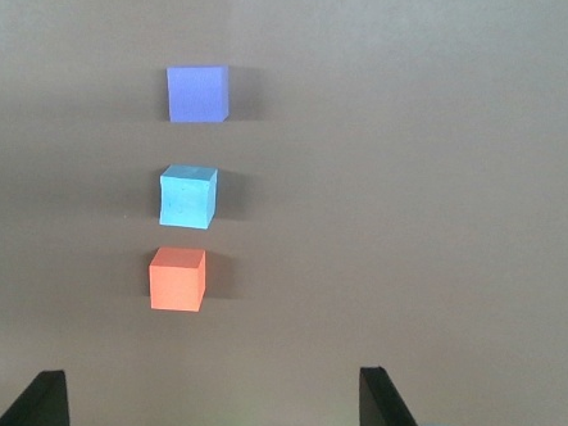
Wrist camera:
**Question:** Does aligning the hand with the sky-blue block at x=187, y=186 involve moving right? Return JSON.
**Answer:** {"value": false}

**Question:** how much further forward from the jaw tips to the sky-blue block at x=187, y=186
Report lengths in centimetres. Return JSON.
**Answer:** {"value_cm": 42.4}

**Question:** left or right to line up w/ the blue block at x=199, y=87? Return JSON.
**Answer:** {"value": "left"}

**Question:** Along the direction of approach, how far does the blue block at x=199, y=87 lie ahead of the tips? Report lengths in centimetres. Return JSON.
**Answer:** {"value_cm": 39.5}

